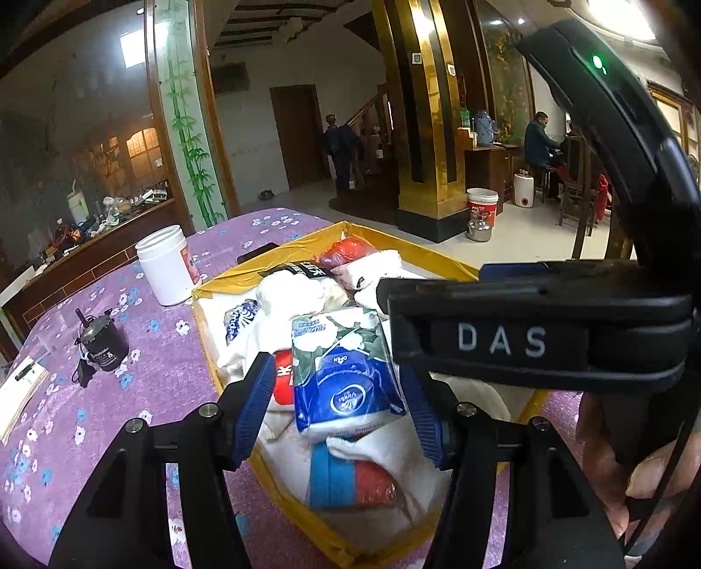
is the camera less than 0.5 m away from the spot at column 180, row 276
True or false?
true
Depth of the spot at column 496, row 322 from the viewer, in m? Tell me briefly.
Roughly 0.052 m.
closest to cam between the spot at column 436, row 117 and the spot at column 266, row 91? Tell me briefly.
Going with the spot at column 436, row 117.
What's the z-distance of the spot at column 107, row 248 from the camera, in m? Tell me briefly.
Somewhere near 0.867 m.
What's the distance between the spot at column 107, row 248 and the spot at column 436, row 117, in m? Tell me briefly.
2.175 m or so.
What's the z-distance of the spot at column 335, row 153 from the camera, in m? Tell me briefly.
Maybe 2.876 m.
Depth estimate for the spot at column 192, row 422, please. Report lengths in m. Tell me briefly.
Roughly 0.062 m from the viewpoint.
Work out how far the spot at column 266, row 91 is from the spot at column 335, row 153. Report lengths in m. Tell me briefly.
About 2.348 m apart.
